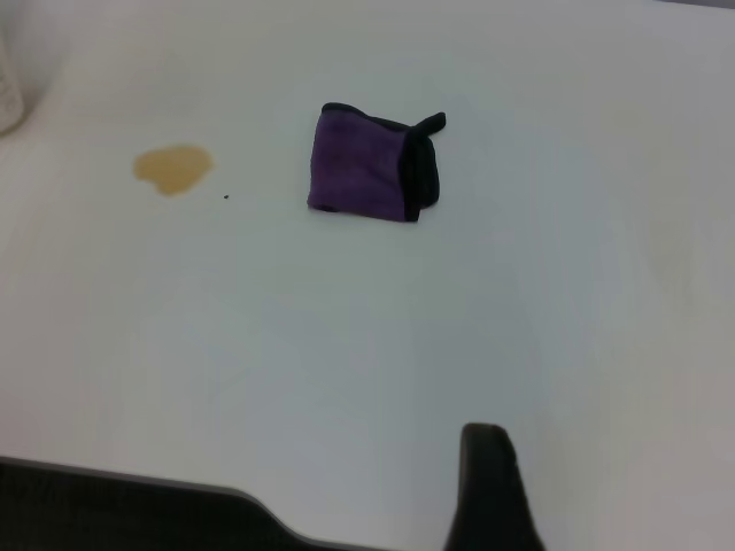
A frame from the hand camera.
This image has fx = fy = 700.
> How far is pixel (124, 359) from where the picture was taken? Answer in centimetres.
About 51.6 cm from the camera.
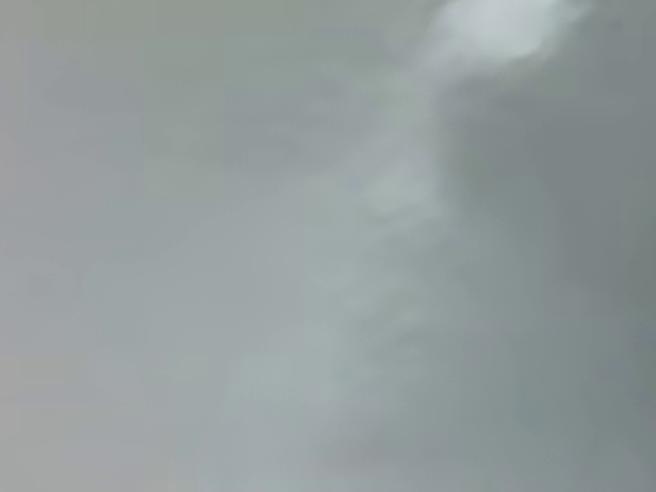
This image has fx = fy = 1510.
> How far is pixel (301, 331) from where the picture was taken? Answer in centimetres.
About 14.0 cm from the camera.
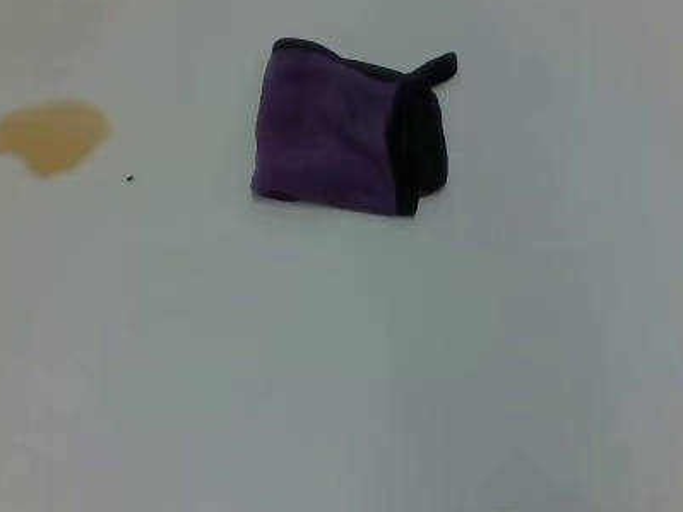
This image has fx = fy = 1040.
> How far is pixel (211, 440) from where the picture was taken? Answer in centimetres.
About 50.8 cm from the camera.
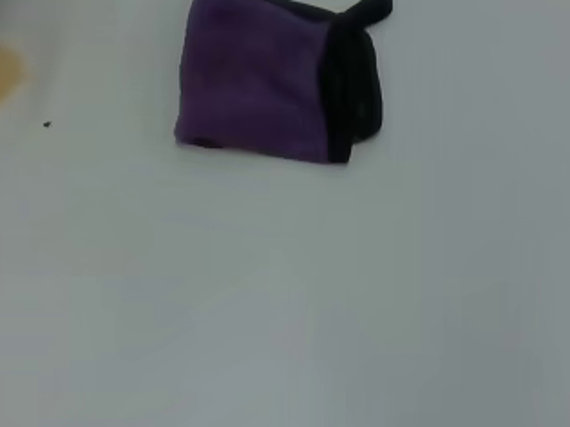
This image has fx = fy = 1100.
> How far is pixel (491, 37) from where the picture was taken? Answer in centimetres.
About 64.8 cm from the camera.
